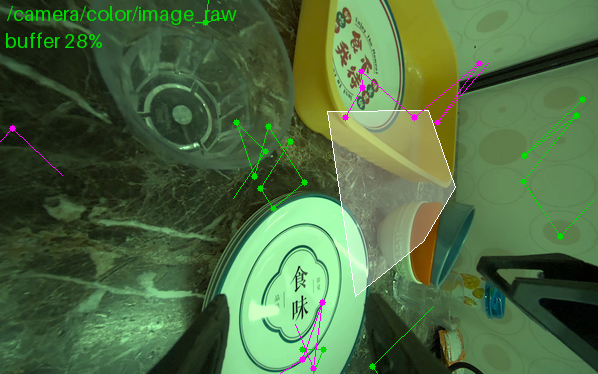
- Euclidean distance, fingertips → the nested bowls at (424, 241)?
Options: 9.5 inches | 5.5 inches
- 9.5 inches
